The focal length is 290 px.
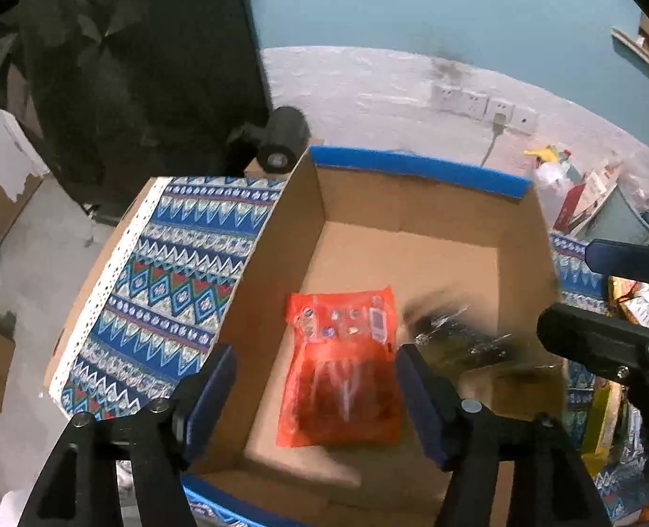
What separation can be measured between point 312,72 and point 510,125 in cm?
61.6

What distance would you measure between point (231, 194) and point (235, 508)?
0.375 m

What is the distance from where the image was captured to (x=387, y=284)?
0.306m

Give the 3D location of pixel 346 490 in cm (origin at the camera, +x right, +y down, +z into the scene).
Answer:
(2.1, 19.7, 19.4)

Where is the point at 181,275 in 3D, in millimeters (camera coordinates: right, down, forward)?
(-183, 15, 342)

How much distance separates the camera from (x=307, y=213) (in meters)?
0.298

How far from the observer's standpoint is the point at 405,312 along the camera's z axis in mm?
288

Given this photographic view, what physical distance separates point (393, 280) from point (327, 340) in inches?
4.24

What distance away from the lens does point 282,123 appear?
78.1cm

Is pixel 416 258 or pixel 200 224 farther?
pixel 200 224

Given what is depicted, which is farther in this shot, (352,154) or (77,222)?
(77,222)

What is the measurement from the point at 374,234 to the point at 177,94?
0.496 meters

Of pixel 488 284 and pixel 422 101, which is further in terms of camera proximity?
pixel 422 101

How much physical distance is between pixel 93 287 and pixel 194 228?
182 mm

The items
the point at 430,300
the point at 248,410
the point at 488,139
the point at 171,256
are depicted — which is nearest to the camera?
the point at 248,410

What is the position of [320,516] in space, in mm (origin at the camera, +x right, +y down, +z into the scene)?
(-1, 180, 148)

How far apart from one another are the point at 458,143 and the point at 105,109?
0.943 metres

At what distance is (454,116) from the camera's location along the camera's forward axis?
72.6 cm

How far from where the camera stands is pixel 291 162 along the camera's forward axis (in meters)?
0.775

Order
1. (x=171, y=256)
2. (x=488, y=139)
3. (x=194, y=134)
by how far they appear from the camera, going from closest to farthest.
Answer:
(x=171, y=256) < (x=194, y=134) < (x=488, y=139)

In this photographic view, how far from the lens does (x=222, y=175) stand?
73.2 cm

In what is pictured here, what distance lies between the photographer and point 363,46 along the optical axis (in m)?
0.625

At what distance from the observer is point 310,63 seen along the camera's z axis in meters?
0.703
